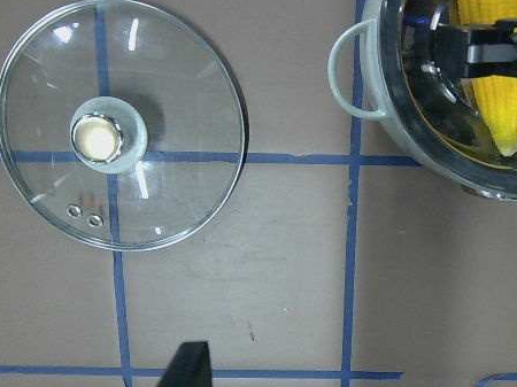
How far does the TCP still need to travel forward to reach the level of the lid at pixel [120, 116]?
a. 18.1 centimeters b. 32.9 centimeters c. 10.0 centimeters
b
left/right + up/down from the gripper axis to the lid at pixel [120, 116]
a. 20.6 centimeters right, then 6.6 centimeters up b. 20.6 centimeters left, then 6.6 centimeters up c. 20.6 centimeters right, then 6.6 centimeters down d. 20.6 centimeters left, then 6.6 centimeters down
b
